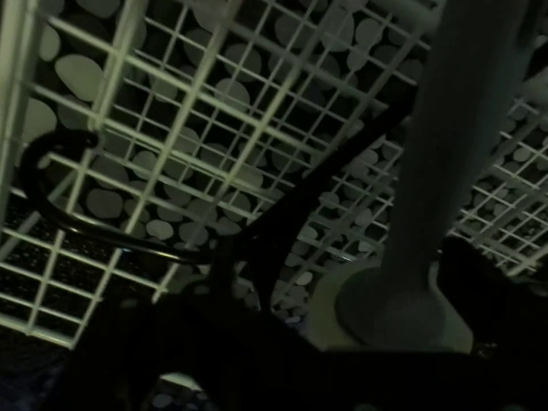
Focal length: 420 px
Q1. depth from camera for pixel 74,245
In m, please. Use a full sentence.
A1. Pixel 74,245 lies at roughly 0.601 m from the camera.

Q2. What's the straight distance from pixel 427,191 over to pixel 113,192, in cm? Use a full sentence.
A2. The 3D distance between pixel 427,191 and pixel 113,192 comes to 53.8 cm.

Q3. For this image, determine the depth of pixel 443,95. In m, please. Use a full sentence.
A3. Along the camera's viewing axis, pixel 443,95 is 0.106 m out.

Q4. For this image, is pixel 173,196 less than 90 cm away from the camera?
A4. yes

